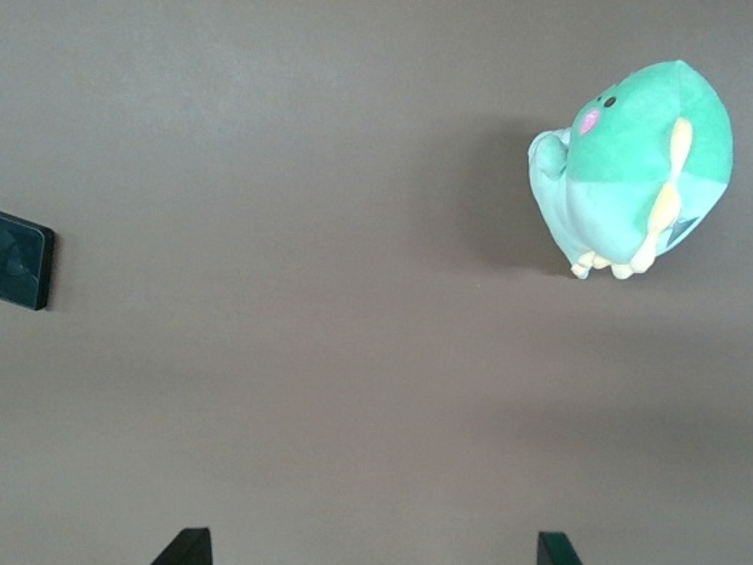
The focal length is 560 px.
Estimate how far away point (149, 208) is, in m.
0.54
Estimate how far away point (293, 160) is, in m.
0.52
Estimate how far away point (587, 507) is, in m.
0.60
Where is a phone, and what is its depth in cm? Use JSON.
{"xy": [10, 259], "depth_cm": 53.9}
